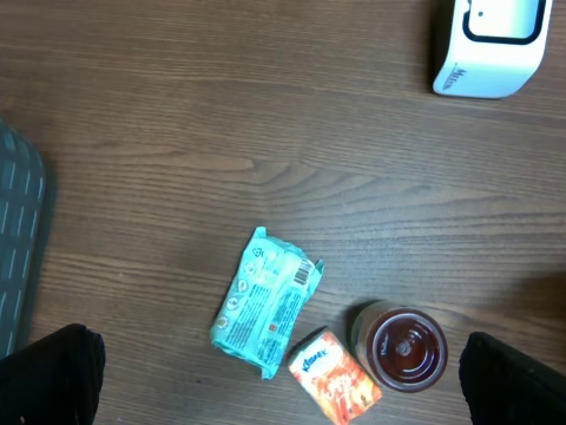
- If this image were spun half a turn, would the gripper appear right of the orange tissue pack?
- Yes.
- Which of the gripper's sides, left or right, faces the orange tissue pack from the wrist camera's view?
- Right.
